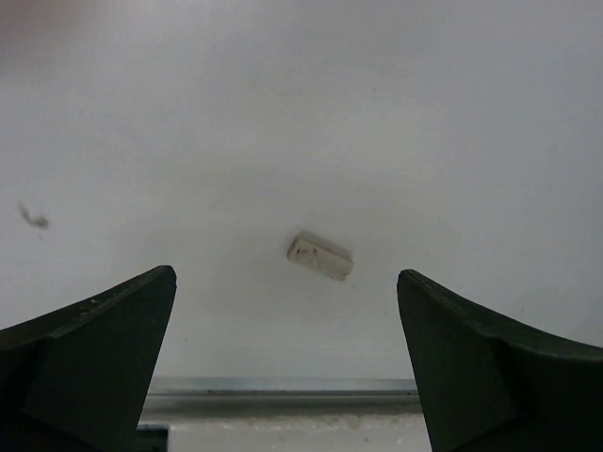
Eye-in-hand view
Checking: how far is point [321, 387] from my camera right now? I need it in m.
0.368m
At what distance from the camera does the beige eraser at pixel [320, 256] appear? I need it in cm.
30.8cm
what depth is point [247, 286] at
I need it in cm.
30.8cm
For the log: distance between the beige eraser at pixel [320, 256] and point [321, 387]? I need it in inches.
5.8in
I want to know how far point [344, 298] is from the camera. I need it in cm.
33.1cm
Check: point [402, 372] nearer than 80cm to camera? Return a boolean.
true
